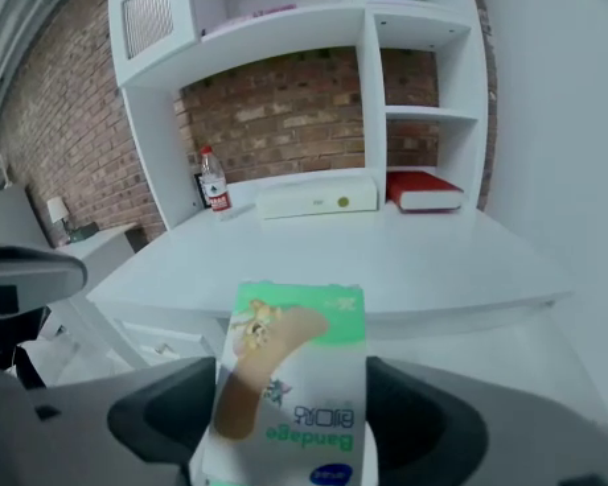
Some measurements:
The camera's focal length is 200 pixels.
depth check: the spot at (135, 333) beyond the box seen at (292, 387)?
Yes
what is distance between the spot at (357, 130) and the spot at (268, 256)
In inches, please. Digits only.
24.8
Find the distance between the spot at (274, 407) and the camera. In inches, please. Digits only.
2.6
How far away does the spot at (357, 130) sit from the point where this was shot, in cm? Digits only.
71.1
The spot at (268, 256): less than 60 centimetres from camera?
Yes
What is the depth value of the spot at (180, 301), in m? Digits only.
0.284
